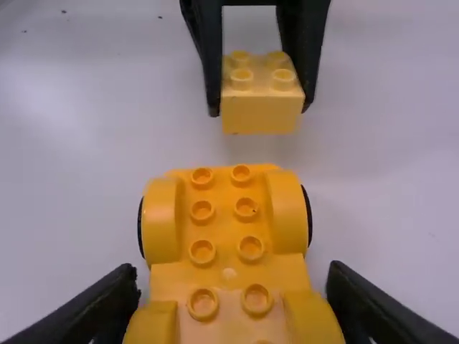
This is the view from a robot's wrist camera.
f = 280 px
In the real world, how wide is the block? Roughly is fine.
About 32 millimeters.
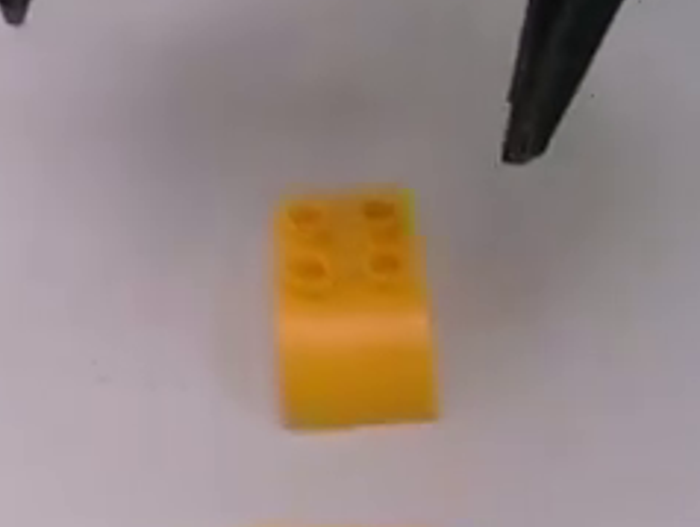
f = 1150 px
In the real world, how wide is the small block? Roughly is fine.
About 31 millimeters.
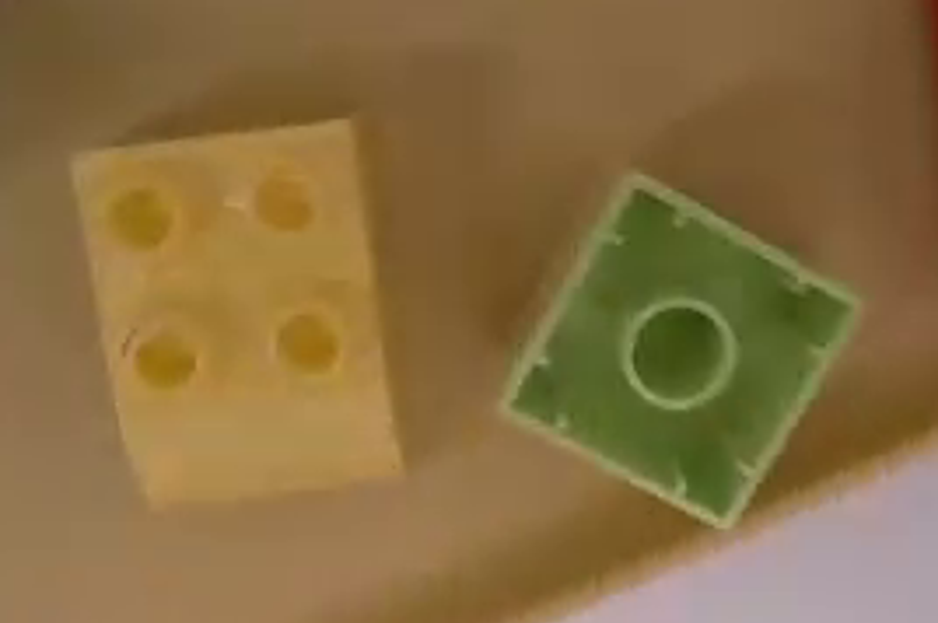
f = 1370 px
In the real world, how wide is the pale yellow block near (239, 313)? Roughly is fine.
About 33 millimeters.
